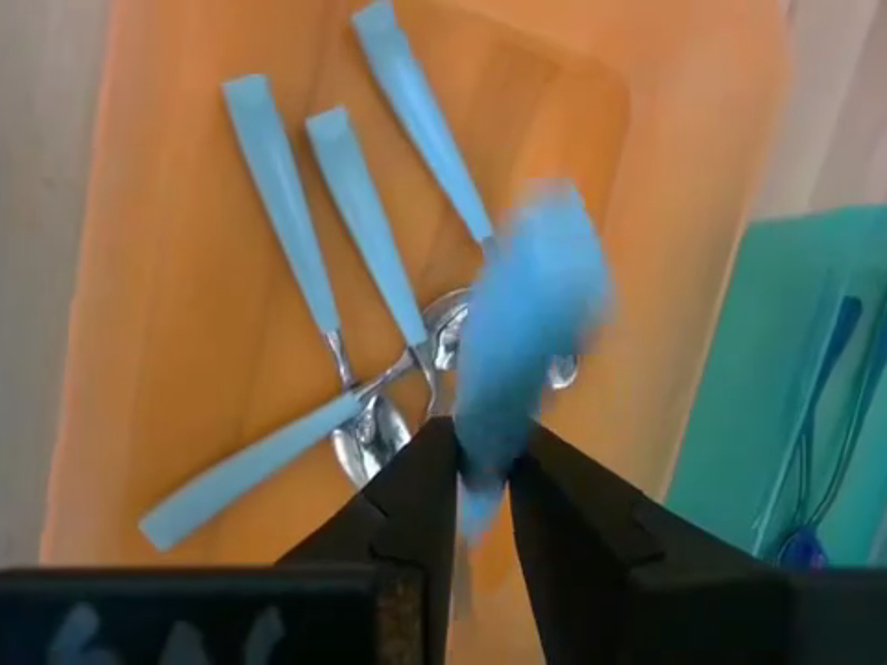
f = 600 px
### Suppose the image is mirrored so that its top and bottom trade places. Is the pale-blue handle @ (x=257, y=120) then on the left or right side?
Left

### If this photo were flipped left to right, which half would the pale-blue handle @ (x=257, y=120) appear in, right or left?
Right

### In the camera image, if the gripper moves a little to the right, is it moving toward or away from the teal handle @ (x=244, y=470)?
Away from

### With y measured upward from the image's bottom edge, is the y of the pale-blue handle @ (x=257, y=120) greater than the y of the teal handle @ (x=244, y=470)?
Yes

